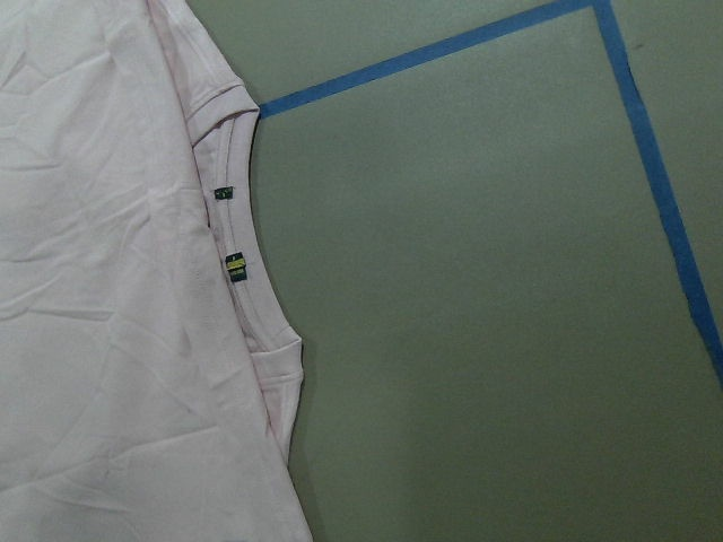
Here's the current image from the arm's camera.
**Question:** Can you tell how far the point at (320,474) is from the camera (millimeters)?
**Answer:** 311

**Question:** Can you tell how far the point at (588,92) is from the camera (millimeters)?
**Answer:** 295

**Question:** Can you tell how far the point at (410,33) is from the camera (millimeters)?
**Answer:** 324

**Question:** Can you tell how far the point at (465,22) is from the camera (millimeters)?
**Answer:** 316

**Question:** Can you tell how far the point at (42,102) is from the camera (millimeters)?
**Answer:** 386

**Question:** Can you tell how far the point at (437,255) is from the camera (millimeters)?
**Answer:** 306

**Question:** Depth estimate for the point at (302,375), please. (in millimeters)
**Answer:** 319

**Question:** How long would a straight line from the point at (465,22) to the point at (302,375) be (millimeters)?
**Answer:** 237

